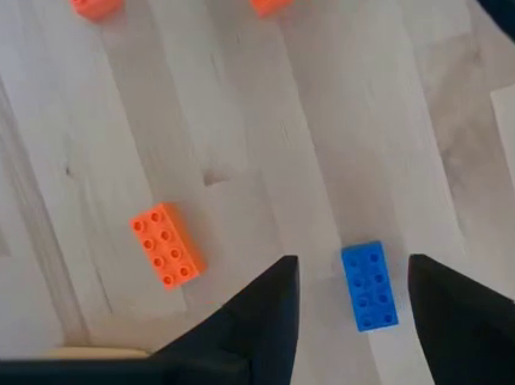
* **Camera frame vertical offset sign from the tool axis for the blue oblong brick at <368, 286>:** down
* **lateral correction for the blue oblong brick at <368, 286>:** right
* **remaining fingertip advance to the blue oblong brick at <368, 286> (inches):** 6
